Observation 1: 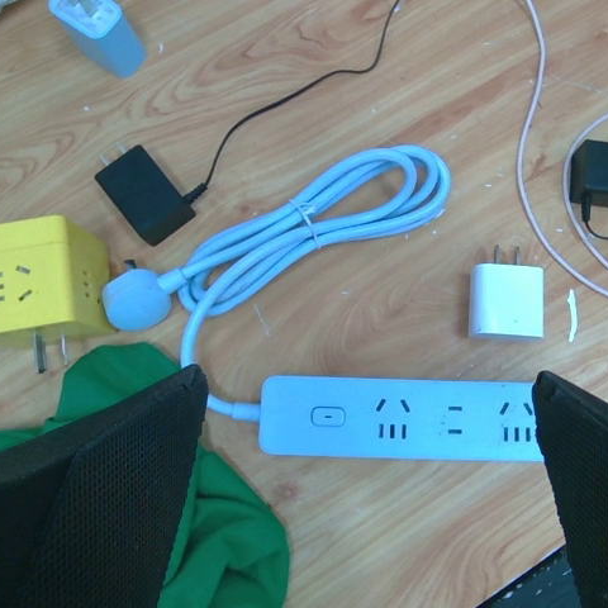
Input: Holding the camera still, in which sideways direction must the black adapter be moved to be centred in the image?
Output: Right.
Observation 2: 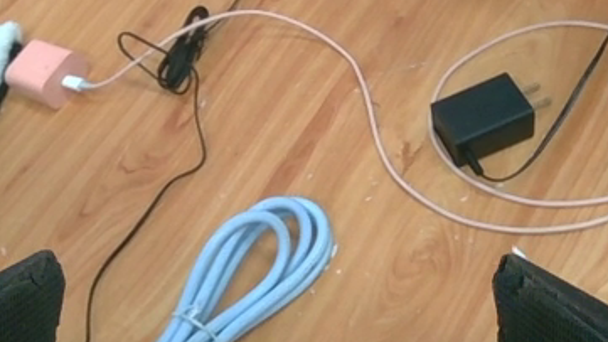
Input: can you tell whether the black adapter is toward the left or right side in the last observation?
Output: Right.
